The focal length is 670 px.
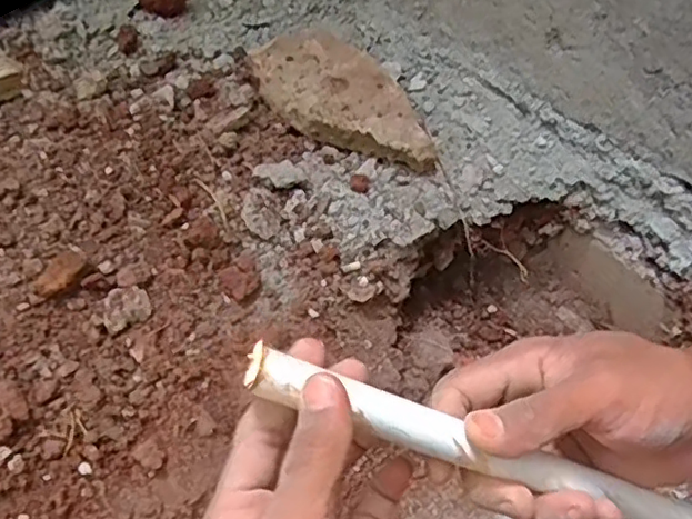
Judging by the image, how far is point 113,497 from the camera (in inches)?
24.67

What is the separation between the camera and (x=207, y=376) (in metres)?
0.673

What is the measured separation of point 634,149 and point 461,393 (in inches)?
22.03

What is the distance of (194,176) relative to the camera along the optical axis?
2.614ft

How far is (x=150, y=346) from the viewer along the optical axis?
2.201 feet

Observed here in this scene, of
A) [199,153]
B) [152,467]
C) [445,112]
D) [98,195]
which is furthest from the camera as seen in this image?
[445,112]

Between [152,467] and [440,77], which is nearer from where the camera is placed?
[152,467]

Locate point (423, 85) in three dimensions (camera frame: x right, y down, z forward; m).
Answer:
(0.107, -0.239, 0.923)

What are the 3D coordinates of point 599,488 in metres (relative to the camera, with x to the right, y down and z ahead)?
(0.124, 0.112, 0.330)

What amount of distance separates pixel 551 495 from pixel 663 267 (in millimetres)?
550

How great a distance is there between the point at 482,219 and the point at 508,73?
0.196 metres

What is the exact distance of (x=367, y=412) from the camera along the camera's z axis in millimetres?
289

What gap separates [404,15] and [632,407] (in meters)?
0.780

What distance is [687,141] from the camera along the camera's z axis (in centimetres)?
72.0

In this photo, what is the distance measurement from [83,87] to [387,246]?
453mm

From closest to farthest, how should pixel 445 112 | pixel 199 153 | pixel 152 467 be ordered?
1. pixel 152 467
2. pixel 199 153
3. pixel 445 112

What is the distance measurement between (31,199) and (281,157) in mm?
291

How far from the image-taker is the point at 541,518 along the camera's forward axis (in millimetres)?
316

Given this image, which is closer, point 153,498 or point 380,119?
point 153,498

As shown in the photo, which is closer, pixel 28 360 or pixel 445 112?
pixel 28 360

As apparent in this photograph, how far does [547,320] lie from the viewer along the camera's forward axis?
939 millimetres

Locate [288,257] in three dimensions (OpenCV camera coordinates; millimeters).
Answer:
(-65, -3, 762)

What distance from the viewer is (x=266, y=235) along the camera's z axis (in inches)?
30.14
